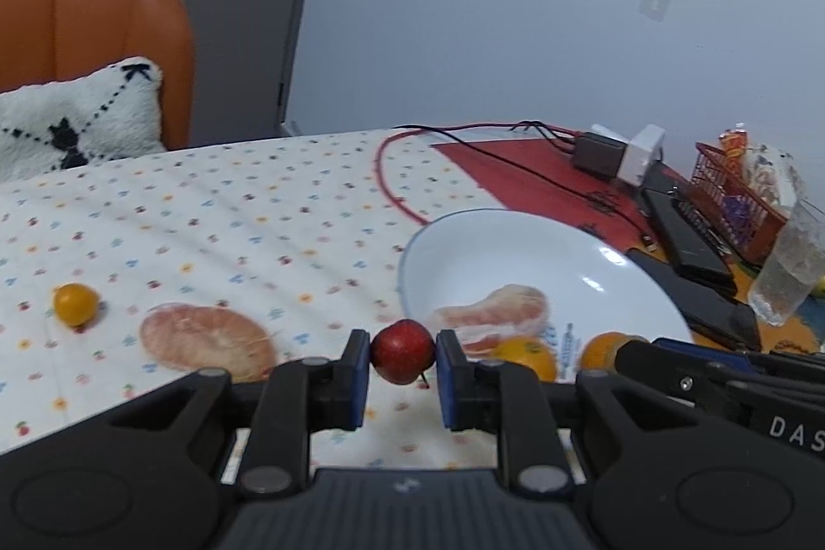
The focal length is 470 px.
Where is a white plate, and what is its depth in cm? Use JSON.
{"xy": [493, 242], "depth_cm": 34.1}
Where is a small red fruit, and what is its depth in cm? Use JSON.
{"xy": [402, 350], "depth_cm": 13.7}
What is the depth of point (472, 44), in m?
1.075
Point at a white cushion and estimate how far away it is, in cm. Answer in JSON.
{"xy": [30, 129], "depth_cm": 49.1}
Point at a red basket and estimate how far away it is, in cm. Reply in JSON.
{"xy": [728, 199], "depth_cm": 54.5}
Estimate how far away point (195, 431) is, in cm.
7.0
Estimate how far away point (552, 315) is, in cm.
31.9
